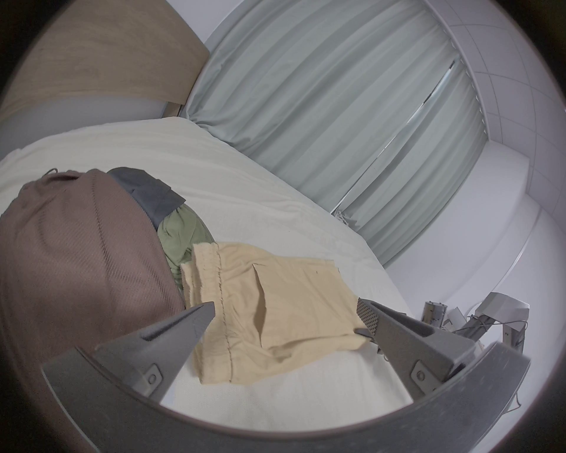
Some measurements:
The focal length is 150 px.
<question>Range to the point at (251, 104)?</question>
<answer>Roughly 82.2 centimeters.</answer>
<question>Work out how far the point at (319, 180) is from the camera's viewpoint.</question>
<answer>Roughly 119.5 centimeters.</answer>
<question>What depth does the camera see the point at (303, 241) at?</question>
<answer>Roughly 53.0 centimeters.</answer>
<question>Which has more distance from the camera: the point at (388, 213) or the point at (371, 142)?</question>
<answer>The point at (388, 213).</answer>
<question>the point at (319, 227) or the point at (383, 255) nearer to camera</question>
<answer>The point at (319, 227).</answer>
